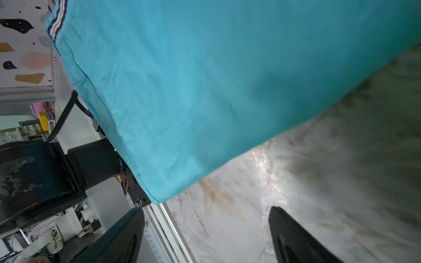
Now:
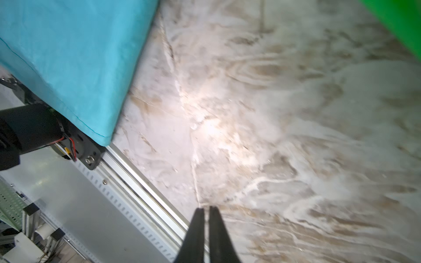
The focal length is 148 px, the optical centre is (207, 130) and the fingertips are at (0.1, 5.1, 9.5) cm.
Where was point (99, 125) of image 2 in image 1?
[157, 194]
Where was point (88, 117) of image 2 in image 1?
[148, 183]
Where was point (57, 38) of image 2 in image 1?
[140, 107]
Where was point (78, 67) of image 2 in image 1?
[154, 142]
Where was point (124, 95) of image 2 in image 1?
[194, 182]
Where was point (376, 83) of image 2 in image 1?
out of view
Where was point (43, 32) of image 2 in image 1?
[128, 95]
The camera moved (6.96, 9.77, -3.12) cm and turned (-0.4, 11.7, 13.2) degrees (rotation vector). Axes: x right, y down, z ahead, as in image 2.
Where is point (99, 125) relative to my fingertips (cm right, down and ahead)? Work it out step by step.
Match in image 1: (157, 194)
Lens distortion: small
Corrected for the turn = (157, 194) rotated by (0.4, -11.7, -13.2) degrees = (139, 212)
Parallax in y = 212 - 125 = 87 px
Pixels from centre = 212 - 130 = 82 px
Depth = (focal length · move down - pixels from centre · move ahead) / parallax = (148 · 9.77 - 82 · (-3.12)) / 87 = (1445.96 - (-255.84)) / 87 = 1701.8 / 87 = 19.6 cm
Right of the camera = (x - centre x) · depth / focal length = (99 - 207) · 19.6 / 148 = -14.3 cm
Down from the camera = (y - centre y) · depth / focal length = (125 - 130) · 19.6 / 148 = -0.7 cm
From the fingertips = (right, down, depth) - fingertips = (-14.3, -0.7, 19.6) - (0.1, 5.1, 9.5) = (-14.4, -5.8, 10.1) cm
Between the fingers? no
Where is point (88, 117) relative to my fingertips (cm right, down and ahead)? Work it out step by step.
Match in image 1: (148, 183)
Lens distortion: small
Corrected for the turn = (148, 183) rotated by (0.4, -11.7, -13.2) degrees = (126, 204)
Parallax in y = 204 - 117 = 87 px
Pixels from centre = 204 - 130 = 74 px
Depth = (focal length · move down - pixels from centre · move ahead) / parallax = (148 · 9.77 - 74 · (-3.12)) / 87 = (1445.96 - (-230.88)) / 87 = 1676.84 / 87 = 19.3 cm
Right of the camera ≈ -15.7 cm
Down from the camera ≈ -1.6 cm
From the fingertips = (right, down, depth) - fingertips = (-15.7, -1.6, 19.3) - (0.1, 5.1, 9.5) = (-15.8, -6.7, 9.8) cm
Between the fingers? no
